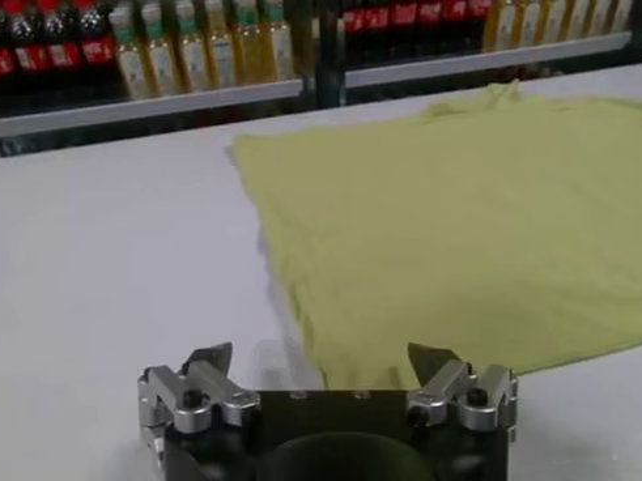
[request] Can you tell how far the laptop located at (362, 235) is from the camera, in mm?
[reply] Laptop not visible
[request] What's the 3D distance the point at (161, 126) to the point at (292, 21), in mm?
[reply] 494 millimetres
[request] At which pixel can you see the shirt, and how far away, in mm?
[reply] (490, 222), 374 millimetres
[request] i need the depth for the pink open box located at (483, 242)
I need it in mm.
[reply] Pink open box not found
